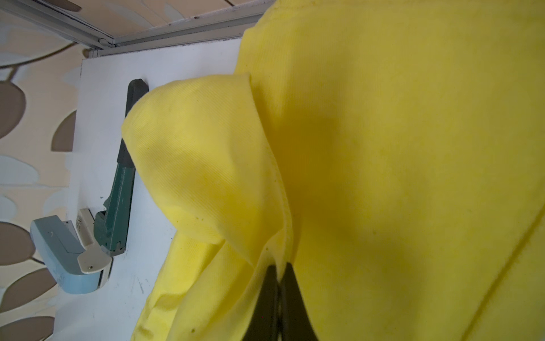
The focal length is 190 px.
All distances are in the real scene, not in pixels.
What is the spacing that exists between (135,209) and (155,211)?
0.054m

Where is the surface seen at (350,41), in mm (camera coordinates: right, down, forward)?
(42, -69, 113)

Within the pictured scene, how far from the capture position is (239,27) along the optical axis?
23.5 centimetres

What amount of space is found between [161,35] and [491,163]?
44.2 cm

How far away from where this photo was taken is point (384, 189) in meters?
0.101

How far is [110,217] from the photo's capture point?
0.258 meters

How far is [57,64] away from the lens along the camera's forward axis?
40.4 cm

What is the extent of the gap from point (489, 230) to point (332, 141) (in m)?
0.078

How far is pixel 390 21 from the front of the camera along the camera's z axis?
10.4 centimetres

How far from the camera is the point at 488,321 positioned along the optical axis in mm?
81

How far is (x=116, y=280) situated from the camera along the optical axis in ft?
0.936

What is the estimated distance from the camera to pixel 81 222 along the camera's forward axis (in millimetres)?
338

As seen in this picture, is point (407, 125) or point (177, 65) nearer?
point (407, 125)

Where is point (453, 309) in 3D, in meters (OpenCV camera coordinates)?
(0.080, 0.062, 0.088)

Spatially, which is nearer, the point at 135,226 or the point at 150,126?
the point at 150,126

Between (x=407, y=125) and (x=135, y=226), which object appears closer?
(x=407, y=125)

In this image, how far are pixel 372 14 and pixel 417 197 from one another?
0.098m
